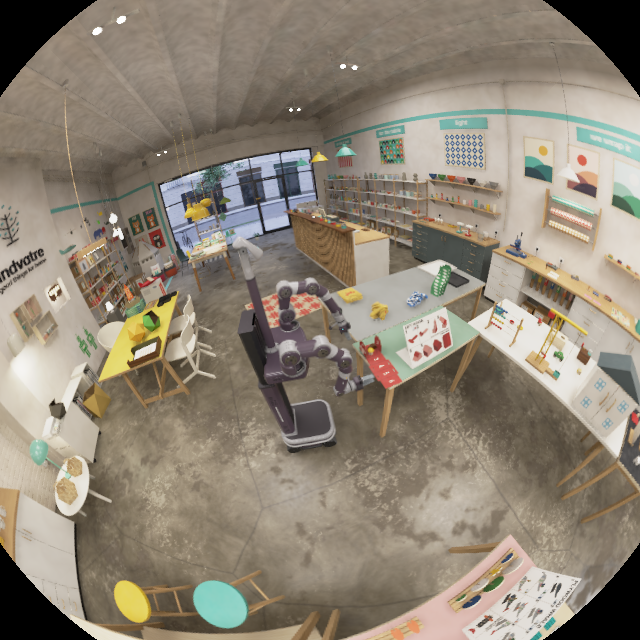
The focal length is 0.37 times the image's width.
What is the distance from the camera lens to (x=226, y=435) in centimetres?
203.1

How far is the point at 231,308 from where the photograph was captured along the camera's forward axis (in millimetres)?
4081

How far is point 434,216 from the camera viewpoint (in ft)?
14.438

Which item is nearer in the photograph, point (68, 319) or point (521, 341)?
point (521, 341)

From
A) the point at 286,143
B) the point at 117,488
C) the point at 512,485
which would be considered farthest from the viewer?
the point at 286,143

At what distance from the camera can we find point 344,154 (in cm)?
294.7

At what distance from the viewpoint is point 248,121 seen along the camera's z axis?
18.160 ft

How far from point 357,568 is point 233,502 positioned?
3.693 feet

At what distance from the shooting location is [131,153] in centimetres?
394.4

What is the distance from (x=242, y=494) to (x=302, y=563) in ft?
2.543

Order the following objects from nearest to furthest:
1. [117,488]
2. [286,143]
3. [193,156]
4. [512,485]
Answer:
[512,485] < [117,488] < [193,156] < [286,143]

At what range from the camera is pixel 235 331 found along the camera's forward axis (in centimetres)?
347.4

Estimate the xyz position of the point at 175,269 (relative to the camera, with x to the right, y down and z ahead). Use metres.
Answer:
(-4.582, -1.601, 6.371)

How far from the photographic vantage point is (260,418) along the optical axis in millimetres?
2183

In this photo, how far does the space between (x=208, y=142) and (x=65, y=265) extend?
5997 millimetres

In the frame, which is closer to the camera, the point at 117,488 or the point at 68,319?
the point at 117,488

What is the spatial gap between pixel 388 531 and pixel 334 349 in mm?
1463

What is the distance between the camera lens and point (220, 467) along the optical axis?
1740 mm

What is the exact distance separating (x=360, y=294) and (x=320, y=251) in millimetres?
2731

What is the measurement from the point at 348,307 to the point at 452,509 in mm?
2002

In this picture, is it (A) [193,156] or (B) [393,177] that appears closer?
(B) [393,177]

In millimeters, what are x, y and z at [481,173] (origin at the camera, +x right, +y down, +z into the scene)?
(2840, -2576, 2875)

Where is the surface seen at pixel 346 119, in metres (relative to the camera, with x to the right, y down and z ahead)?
(0.821, -6.212, 5.392)
